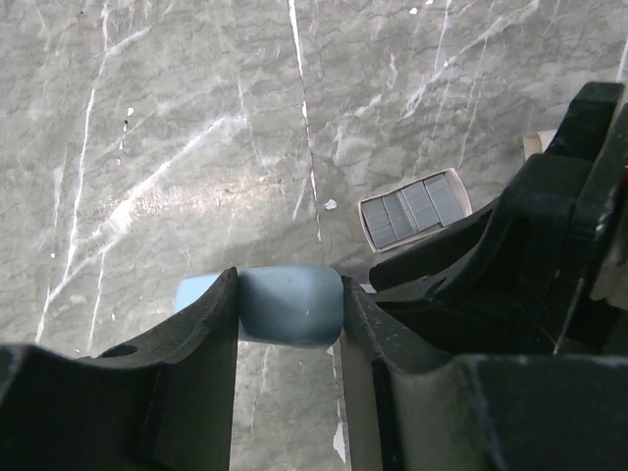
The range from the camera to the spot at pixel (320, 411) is 8.8 inches.
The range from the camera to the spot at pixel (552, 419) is 1.2 inches.
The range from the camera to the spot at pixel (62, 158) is 8.7 inches.
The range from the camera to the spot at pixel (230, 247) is 8.8 inches.
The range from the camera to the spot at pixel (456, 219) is 8.3 inches.
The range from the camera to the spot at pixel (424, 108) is 8.7 inches.
